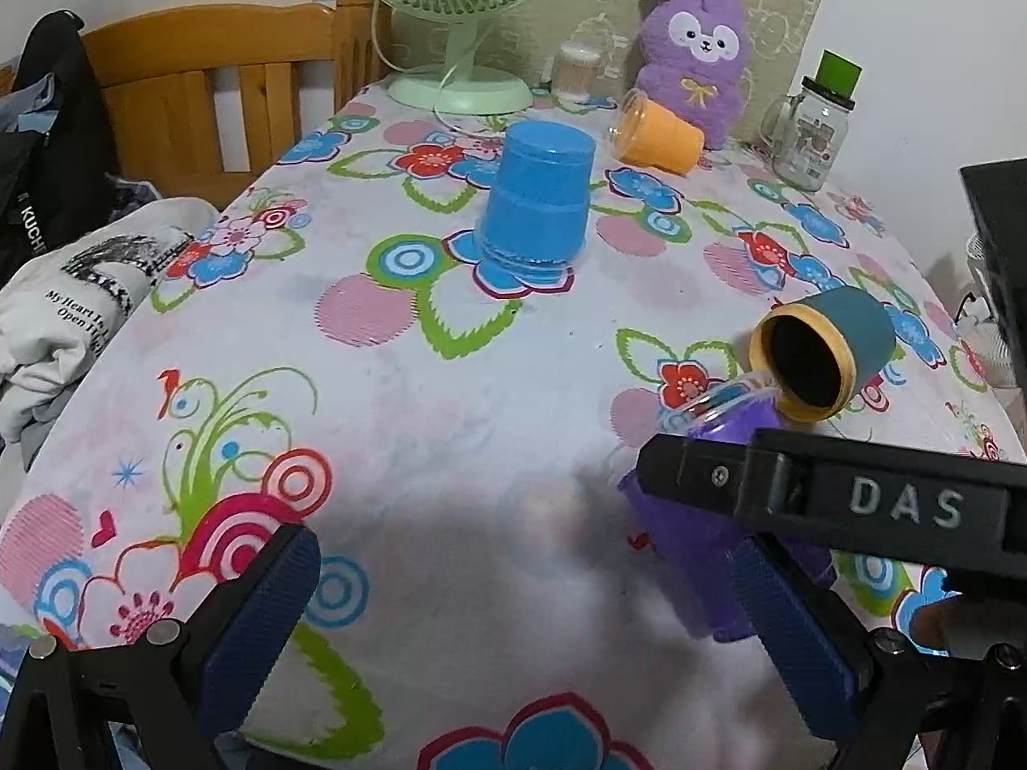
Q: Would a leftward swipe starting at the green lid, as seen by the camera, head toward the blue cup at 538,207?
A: yes
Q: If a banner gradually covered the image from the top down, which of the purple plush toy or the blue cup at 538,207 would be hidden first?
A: the purple plush toy
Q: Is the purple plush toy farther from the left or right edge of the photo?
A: left
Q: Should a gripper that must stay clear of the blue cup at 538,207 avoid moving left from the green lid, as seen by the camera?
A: yes
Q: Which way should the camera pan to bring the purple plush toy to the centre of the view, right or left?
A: right
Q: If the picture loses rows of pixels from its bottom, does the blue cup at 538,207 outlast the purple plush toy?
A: no
